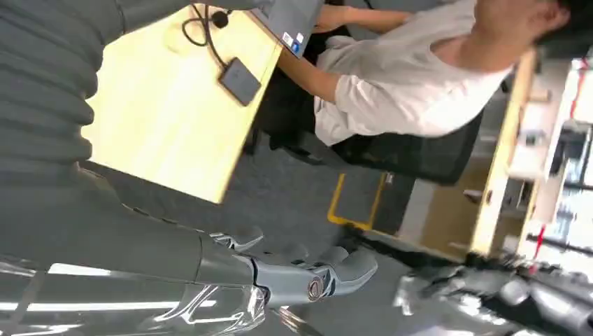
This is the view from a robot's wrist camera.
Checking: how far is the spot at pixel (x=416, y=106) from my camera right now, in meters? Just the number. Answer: 0.707
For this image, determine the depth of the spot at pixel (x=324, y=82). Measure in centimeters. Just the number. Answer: 77.0
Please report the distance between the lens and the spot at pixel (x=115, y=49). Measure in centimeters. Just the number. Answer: 43.2
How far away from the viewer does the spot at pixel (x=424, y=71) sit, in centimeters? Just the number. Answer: 70.3
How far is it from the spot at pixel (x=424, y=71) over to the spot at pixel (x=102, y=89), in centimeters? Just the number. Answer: 64.9
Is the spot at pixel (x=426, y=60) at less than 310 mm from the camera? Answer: no
